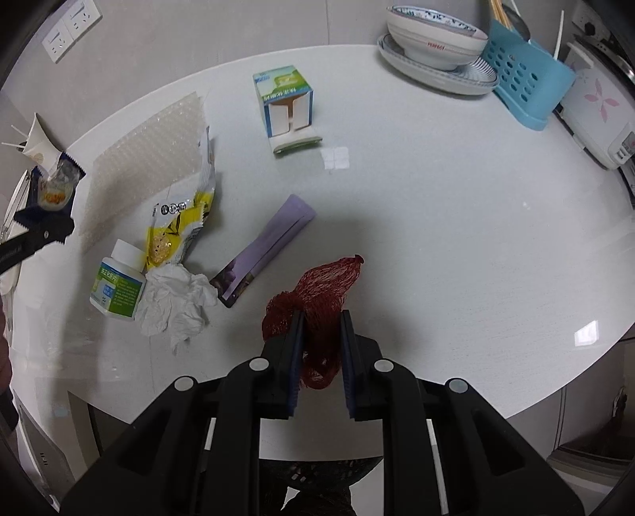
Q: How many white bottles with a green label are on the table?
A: One
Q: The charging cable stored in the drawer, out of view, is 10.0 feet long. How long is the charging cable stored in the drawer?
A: 10.0 feet
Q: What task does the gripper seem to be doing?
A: Picking up litter from a table
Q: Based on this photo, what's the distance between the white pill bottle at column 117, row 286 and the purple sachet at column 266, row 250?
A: 13.5 cm.
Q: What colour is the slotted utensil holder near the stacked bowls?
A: Light blue
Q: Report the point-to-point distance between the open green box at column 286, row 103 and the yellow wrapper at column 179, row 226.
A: 14.4 cm.
